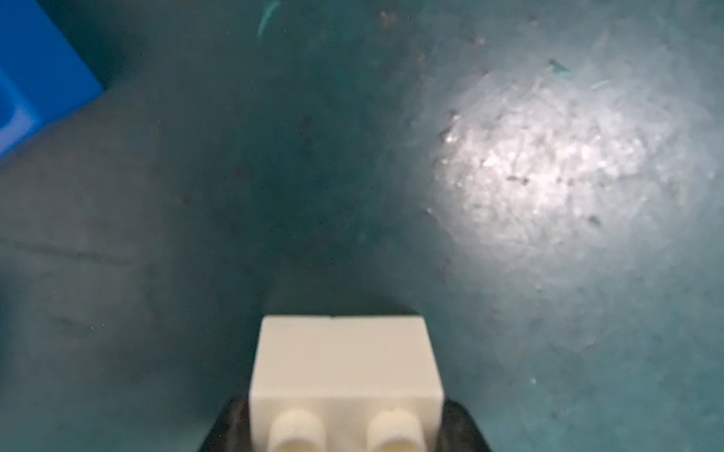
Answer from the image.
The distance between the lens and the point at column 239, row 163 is eighty-one millimetres.
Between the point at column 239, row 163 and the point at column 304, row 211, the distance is fourteen millimetres.
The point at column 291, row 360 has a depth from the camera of eighty-five millimetres.
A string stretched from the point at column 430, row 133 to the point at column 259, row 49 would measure thirty-one millimetres.
